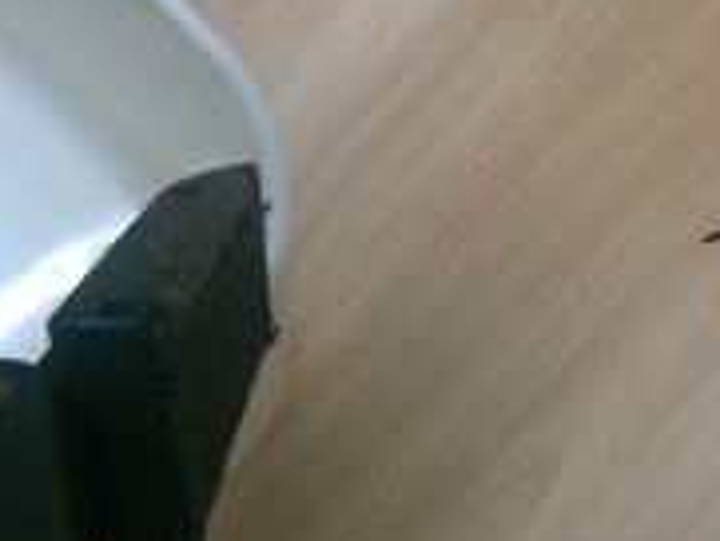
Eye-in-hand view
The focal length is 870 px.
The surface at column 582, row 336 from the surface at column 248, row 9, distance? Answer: I get 12.0 cm.
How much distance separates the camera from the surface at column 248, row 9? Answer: The surface at column 248, row 9 sits about 22.9 cm away.
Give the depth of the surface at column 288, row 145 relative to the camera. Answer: Around 21.7 cm.
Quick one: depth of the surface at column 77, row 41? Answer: I'd say 22.5 cm.
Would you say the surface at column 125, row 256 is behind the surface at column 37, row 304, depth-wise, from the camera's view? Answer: No
